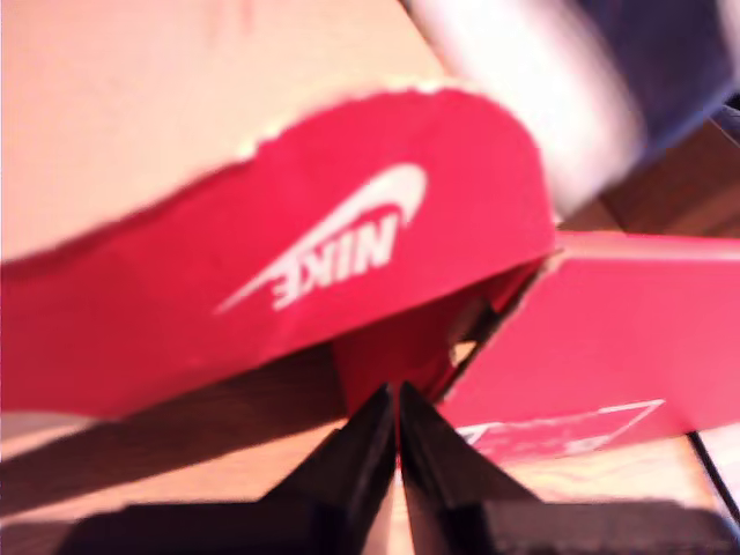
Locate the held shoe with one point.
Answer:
[601, 81]

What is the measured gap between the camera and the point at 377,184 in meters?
0.061

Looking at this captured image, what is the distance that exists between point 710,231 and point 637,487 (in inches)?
5.65

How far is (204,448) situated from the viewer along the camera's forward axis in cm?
16.0

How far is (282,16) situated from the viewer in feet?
0.472

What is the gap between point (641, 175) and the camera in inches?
12.09

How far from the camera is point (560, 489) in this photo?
0.627ft

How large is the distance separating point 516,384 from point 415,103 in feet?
0.295

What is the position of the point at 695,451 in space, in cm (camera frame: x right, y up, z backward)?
(13.4, -7.0, -22.6)

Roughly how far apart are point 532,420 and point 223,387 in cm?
9.9

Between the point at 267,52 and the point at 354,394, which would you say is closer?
the point at 267,52

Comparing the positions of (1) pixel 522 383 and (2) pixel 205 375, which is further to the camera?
(1) pixel 522 383

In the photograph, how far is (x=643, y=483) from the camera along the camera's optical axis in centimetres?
20.6

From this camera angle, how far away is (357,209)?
0.208 feet

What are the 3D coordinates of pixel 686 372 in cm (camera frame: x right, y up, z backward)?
(8.8, -2.5, -15.3)

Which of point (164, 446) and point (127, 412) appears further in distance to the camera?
point (164, 446)

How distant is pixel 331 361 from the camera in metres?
0.196

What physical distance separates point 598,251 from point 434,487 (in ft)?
0.158
